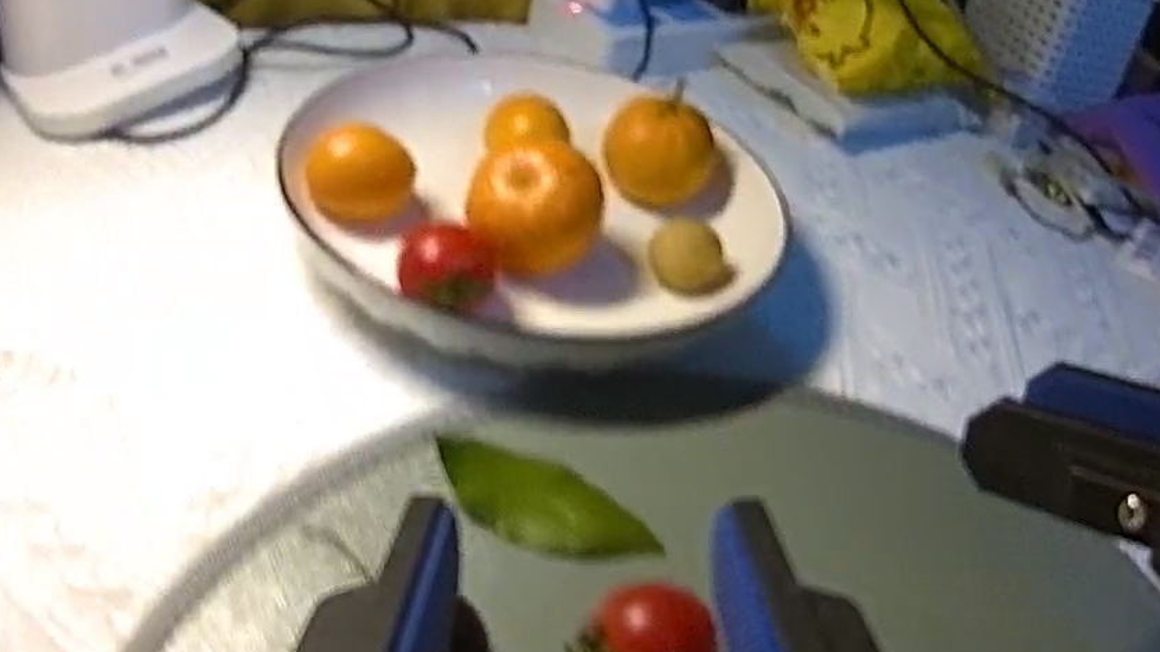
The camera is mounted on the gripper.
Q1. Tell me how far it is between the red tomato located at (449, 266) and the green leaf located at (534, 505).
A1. That's roughly 7.2cm.

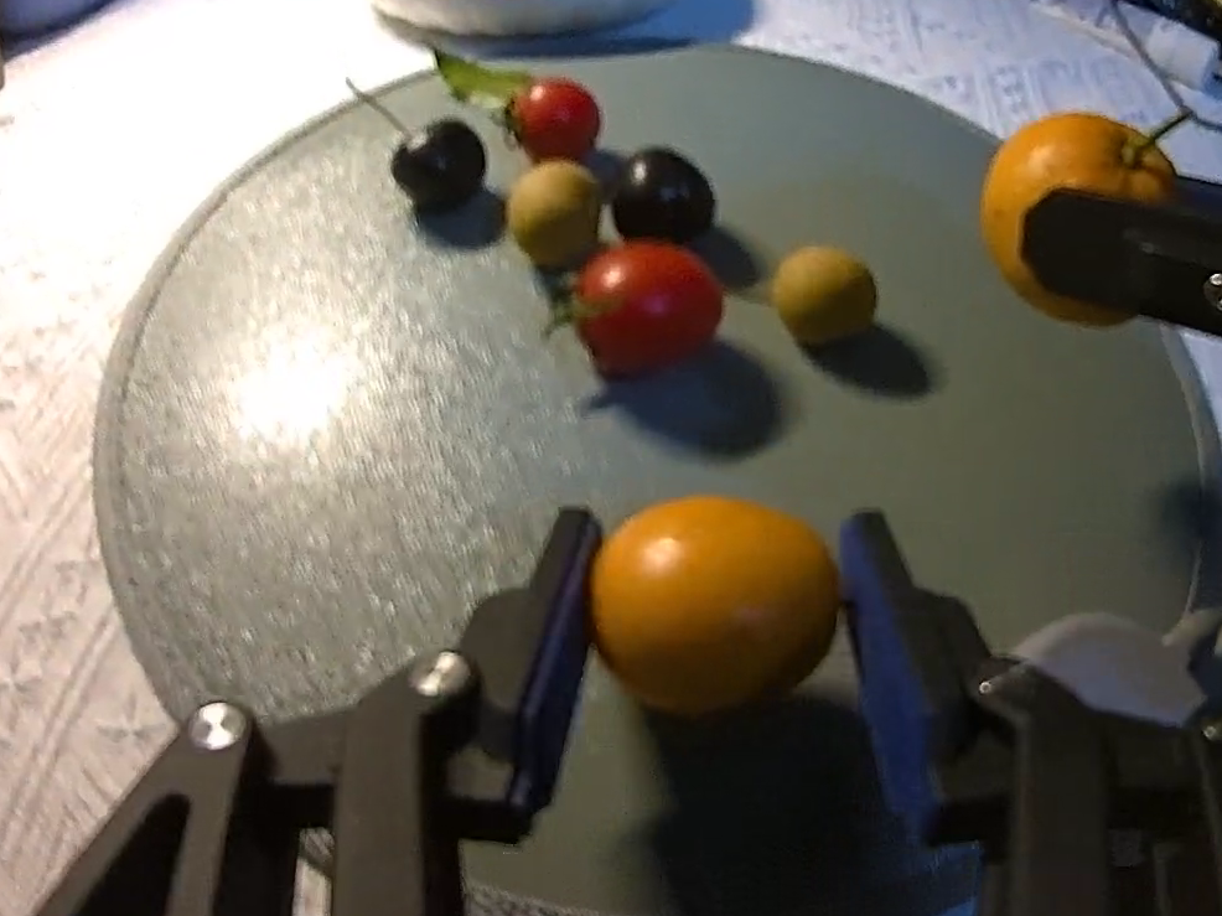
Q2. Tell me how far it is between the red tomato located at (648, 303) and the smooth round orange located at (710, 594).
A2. That's roughly 7.8cm.

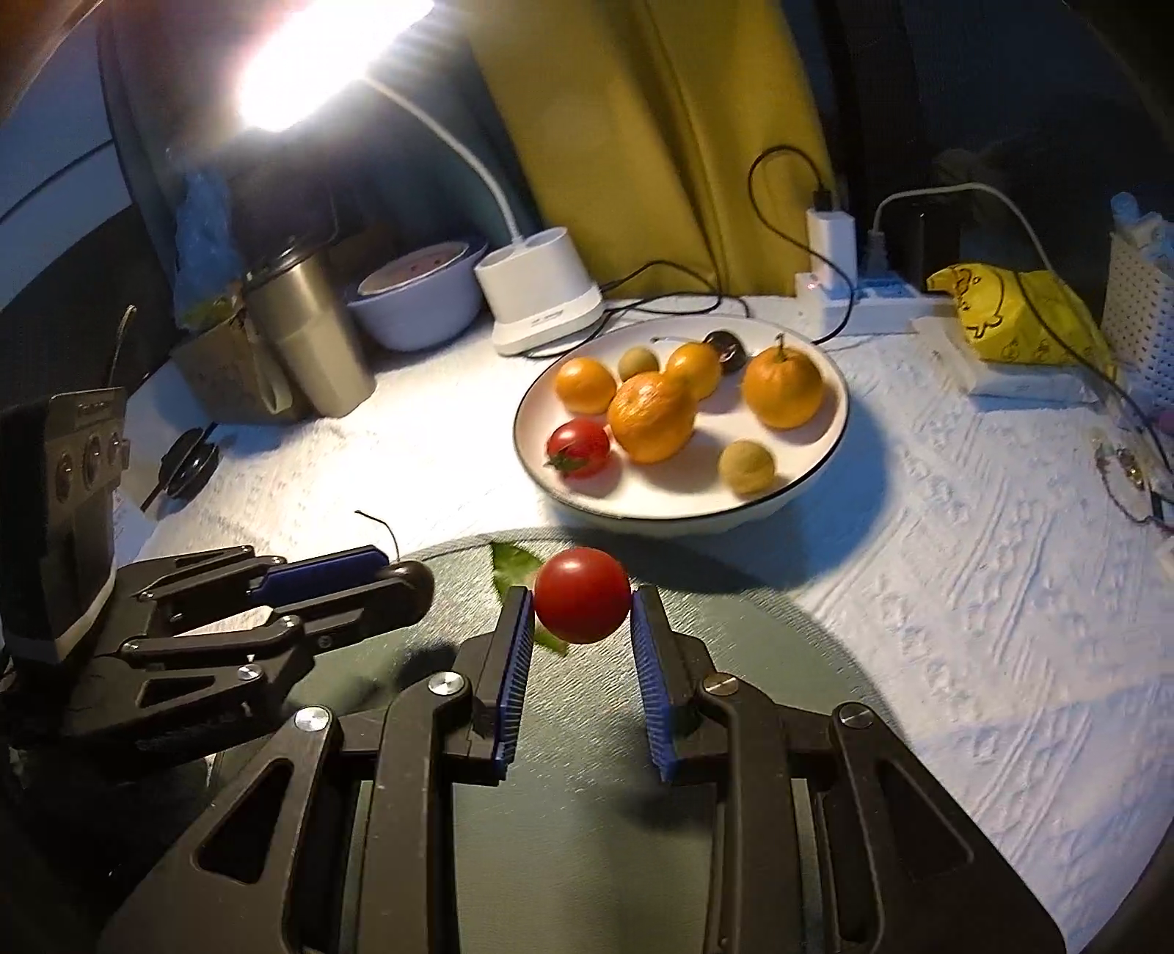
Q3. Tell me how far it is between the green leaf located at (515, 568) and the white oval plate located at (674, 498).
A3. That's roughly 8.0cm.

